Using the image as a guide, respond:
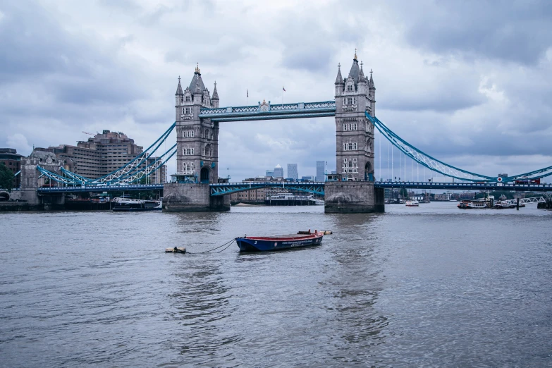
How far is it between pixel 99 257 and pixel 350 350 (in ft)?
71.5

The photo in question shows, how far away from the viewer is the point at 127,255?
112ft

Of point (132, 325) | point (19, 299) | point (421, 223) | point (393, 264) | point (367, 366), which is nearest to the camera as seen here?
point (367, 366)

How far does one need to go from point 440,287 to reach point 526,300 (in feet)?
11.2

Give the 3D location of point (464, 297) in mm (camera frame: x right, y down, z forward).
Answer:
(7312, 4379, 21531)

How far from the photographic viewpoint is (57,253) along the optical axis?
35.0 meters

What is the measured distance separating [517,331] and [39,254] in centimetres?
2789

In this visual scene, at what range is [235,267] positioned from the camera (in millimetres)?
28812

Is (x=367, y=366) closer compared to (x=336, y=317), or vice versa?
(x=367, y=366)

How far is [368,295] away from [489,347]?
6.69m

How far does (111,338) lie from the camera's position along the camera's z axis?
1627cm

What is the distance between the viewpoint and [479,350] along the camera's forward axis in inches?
598

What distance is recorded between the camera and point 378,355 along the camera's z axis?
1477cm

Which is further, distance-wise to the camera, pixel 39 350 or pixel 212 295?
pixel 212 295

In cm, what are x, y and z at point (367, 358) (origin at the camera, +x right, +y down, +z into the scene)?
(240, 457, 1457)

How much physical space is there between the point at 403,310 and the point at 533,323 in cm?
410

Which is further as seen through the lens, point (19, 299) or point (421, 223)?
point (421, 223)

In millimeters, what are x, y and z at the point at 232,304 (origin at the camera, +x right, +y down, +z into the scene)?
(-1557, 4377, 20141)

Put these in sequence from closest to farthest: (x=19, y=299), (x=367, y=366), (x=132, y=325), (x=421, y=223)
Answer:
1. (x=367, y=366)
2. (x=132, y=325)
3. (x=19, y=299)
4. (x=421, y=223)

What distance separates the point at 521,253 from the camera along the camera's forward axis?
115 ft

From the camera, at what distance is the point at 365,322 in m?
17.8

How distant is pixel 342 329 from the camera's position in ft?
56.0

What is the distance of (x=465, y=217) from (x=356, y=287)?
6035 centimetres
